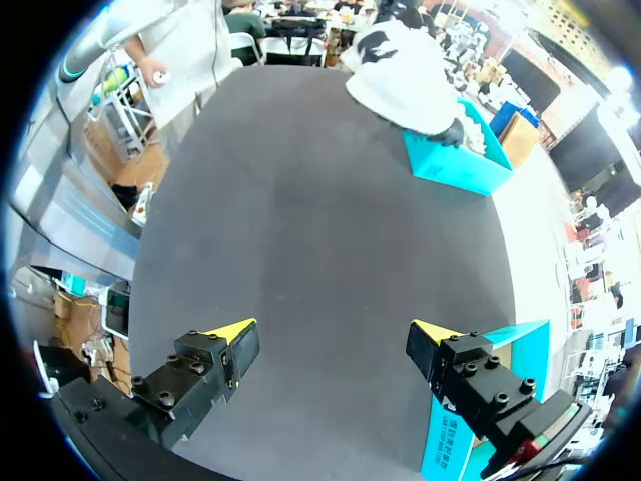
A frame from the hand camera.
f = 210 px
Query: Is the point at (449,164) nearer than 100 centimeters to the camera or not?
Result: yes
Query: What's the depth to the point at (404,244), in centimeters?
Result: 42.7 centimeters
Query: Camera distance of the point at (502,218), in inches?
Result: 30.7 inches
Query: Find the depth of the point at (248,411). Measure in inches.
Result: 10.5 inches
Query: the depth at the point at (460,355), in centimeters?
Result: 6.3 centimeters
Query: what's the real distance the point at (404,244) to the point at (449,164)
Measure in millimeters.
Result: 237 millimeters
